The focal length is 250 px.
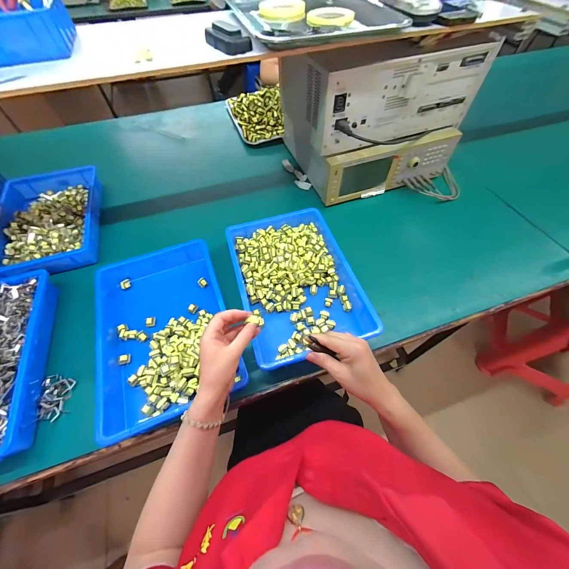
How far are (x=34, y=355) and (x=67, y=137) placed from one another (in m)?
0.969

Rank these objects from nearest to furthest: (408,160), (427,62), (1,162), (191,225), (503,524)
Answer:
(503,524) → (427,62) → (408,160) → (191,225) → (1,162)

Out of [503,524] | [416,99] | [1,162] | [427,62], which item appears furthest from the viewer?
[1,162]

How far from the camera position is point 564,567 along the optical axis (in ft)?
0.512

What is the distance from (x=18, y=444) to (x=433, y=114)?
1.085 metres

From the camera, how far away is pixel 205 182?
3.397ft

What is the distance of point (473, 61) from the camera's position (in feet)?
1.872

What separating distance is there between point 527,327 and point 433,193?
81.2cm

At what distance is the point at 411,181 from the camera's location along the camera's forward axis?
752 millimetres

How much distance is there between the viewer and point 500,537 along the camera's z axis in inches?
6.92

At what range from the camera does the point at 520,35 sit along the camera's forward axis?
55.2 cm

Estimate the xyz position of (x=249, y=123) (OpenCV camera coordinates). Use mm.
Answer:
(-134, -611, 959)

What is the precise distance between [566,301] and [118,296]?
140.3 cm

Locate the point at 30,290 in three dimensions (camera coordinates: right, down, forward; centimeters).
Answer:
(-53.4, 1.2, 53.4)

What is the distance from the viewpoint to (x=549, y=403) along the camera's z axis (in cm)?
110.8

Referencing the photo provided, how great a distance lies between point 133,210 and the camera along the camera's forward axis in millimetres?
767

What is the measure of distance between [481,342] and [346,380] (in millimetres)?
1285

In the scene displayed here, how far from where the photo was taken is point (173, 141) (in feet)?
3.296

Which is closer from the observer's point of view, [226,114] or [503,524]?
[503,524]

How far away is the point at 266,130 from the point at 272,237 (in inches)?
21.08

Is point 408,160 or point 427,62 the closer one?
point 427,62

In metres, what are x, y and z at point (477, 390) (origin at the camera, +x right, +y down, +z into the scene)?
(1.093, 0.602, 1.434)

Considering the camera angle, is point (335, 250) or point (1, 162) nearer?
point (335, 250)
